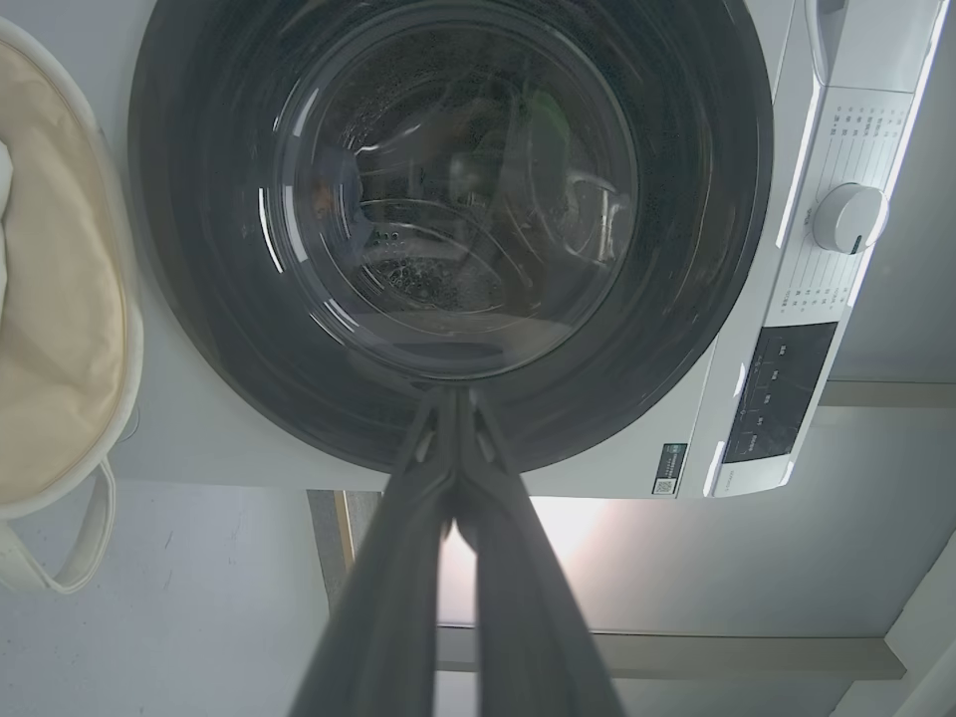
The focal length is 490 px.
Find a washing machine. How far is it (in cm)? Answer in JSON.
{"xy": [537, 200], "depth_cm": 43.6}
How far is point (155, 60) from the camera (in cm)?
34.1
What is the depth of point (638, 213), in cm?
41.4
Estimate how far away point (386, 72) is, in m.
0.397
